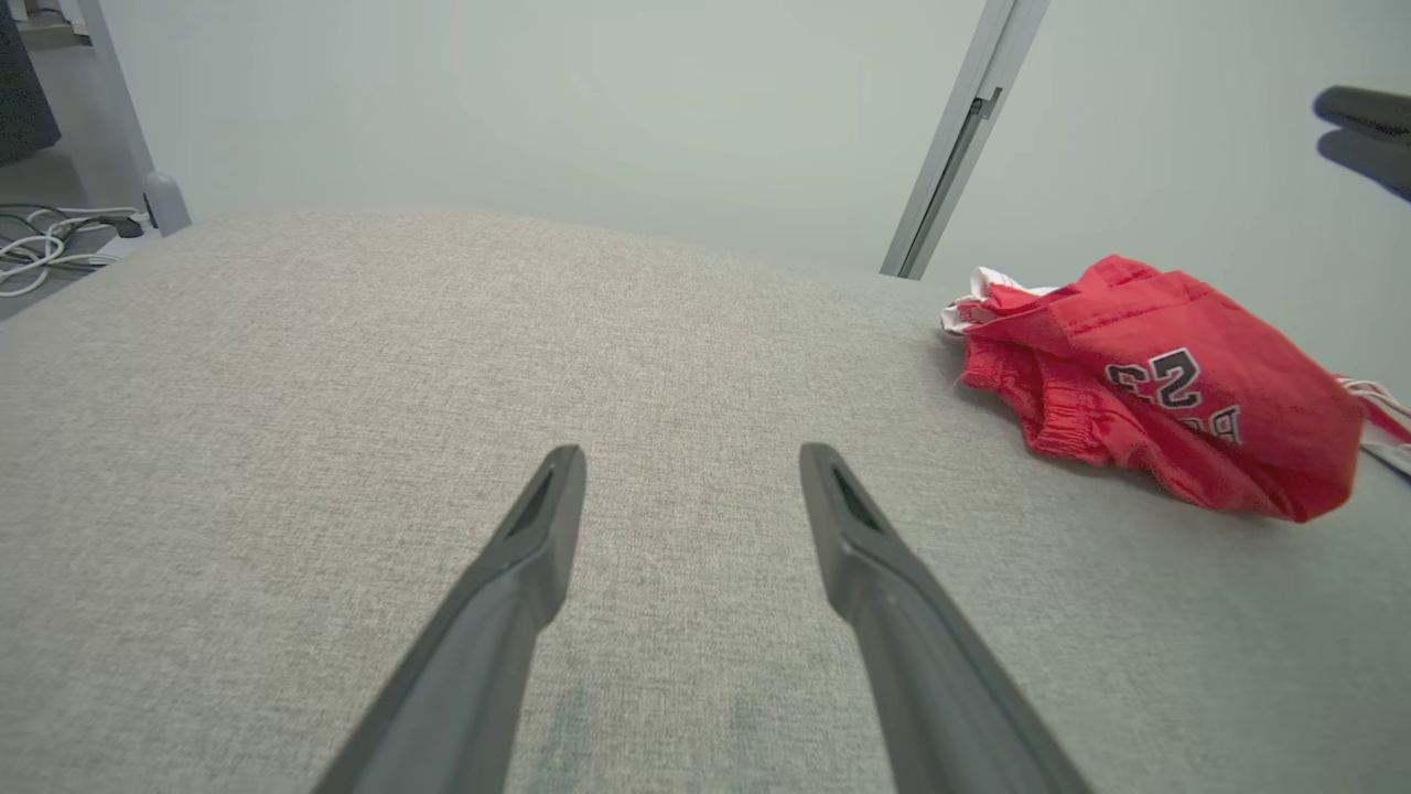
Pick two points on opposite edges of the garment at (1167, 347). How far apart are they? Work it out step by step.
True size: about 9.4 cm
Opposite edges: (1128, 467), (1190, 278)
Apparent size = sqrt((1190 - 1128)^2 + (467 - 278)^2) = 199 px
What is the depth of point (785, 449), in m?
0.23
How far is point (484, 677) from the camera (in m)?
0.06
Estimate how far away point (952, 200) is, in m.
0.69
